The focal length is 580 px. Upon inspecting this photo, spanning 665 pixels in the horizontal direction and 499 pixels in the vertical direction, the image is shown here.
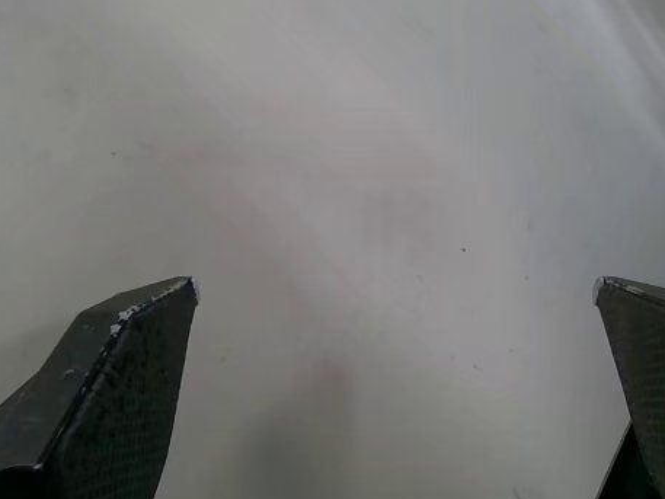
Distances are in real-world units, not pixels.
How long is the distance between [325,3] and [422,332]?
9.4cm

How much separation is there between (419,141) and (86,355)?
4.51 inches

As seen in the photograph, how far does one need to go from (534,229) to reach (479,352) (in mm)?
49

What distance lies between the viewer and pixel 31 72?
0.112 metres

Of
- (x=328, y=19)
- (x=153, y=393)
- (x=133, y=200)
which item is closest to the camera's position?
(x=153, y=393)

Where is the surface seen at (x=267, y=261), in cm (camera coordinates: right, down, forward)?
(-1.4, 0.2, 12.2)

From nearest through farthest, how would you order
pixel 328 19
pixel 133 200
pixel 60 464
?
1. pixel 60 464
2. pixel 133 200
3. pixel 328 19

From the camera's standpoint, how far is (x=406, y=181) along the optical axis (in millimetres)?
151

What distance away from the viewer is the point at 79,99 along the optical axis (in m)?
0.114

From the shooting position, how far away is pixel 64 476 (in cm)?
5.8

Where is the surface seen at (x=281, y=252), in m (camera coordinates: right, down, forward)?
(-0.011, 0.001, 0.124)

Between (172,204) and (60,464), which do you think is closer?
(60,464)

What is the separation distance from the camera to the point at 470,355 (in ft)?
0.461

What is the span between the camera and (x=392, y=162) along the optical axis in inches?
5.94

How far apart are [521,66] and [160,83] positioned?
0.132m

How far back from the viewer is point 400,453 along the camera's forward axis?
0.121 metres

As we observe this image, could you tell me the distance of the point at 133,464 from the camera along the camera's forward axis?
0.073 meters

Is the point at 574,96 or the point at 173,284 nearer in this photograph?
the point at 173,284

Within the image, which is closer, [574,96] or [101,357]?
[101,357]

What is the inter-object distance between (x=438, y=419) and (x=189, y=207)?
7.0 centimetres

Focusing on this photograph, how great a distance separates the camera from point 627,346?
88 millimetres

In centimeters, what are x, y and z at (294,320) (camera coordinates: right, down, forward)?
(-0.8, 1.5, 12.0)
